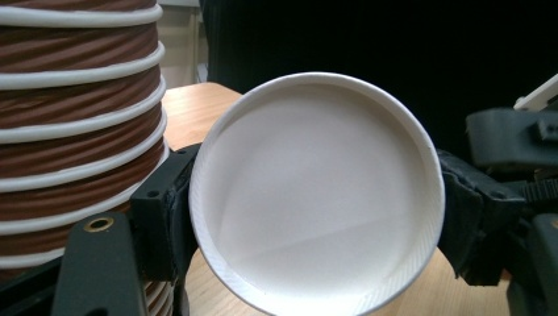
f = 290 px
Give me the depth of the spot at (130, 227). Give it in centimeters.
I'd estimate 7.2 centimeters.

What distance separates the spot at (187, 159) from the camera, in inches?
The depth is 3.4 inches.

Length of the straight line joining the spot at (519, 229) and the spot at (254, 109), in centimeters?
Looks like 7.3 centimeters.

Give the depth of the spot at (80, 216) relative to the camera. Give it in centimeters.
The depth is 9.4 centimeters.

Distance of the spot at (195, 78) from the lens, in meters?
Estimated at 1.936 meters.

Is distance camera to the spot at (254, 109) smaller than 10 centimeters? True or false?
true

